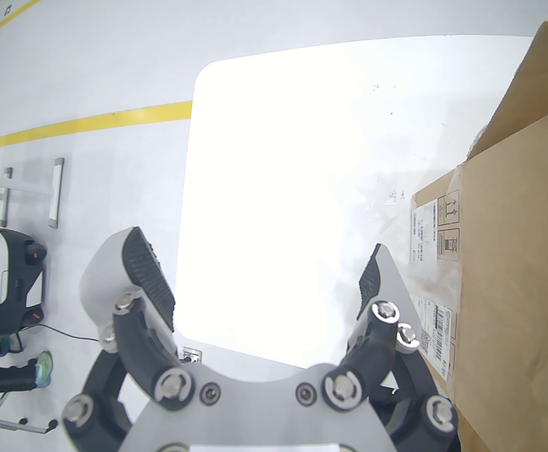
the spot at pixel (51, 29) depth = 5 ft.
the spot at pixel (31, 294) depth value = 4 ft.
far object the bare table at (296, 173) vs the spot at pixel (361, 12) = The spot at pixel (361, 12).
